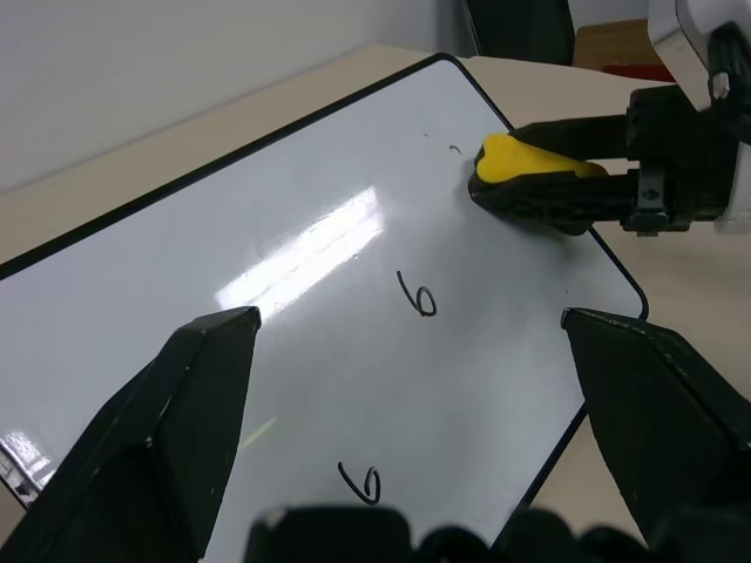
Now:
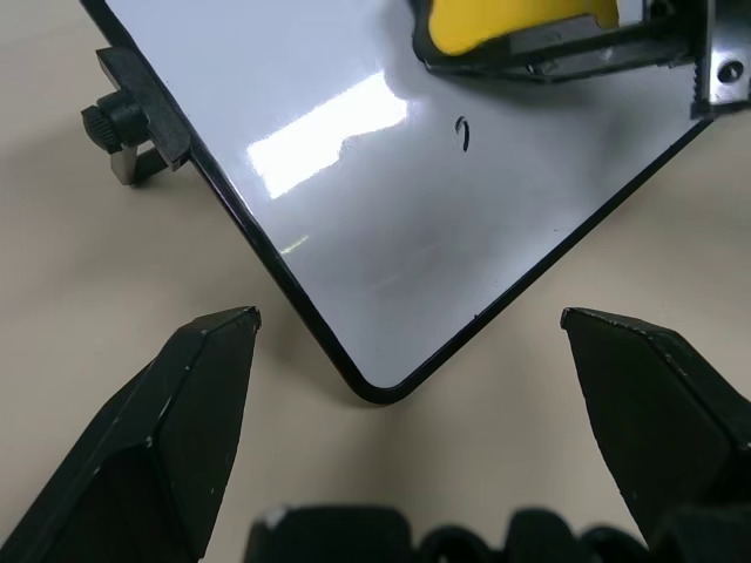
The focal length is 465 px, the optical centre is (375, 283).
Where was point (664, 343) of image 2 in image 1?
on the gripper
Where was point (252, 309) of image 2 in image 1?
on the gripper
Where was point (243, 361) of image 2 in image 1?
on the gripper
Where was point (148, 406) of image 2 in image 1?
on the gripper
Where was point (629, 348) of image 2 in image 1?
on the gripper
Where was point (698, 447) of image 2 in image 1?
on the gripper
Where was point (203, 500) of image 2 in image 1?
on the gripper
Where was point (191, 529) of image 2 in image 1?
on the gripper
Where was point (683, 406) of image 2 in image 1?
on the gripper
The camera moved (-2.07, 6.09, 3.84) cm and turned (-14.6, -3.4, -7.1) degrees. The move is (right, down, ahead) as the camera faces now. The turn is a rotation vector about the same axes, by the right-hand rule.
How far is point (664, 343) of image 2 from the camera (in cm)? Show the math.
In image 1: it moves with the camera, so can't triangulate
Depth ≈ 7.5 cm
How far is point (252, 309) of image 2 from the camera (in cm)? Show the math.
In image 1: it moves with the camera, so can't triangulate
Depth ≈ 10.1 cm
